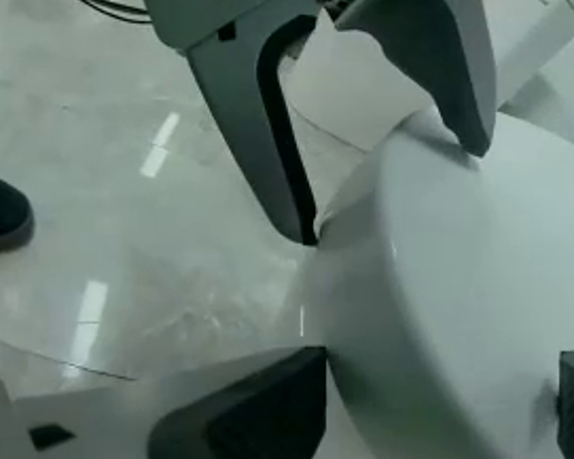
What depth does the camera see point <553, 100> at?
671 mm
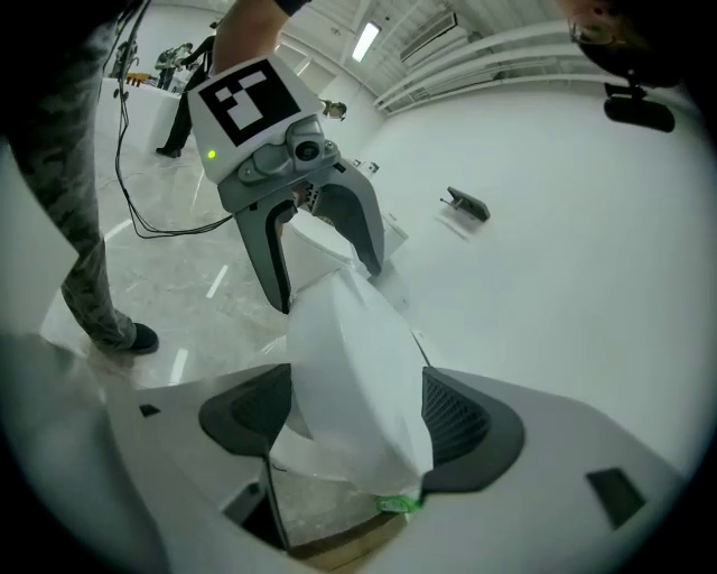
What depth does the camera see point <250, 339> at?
684 mm
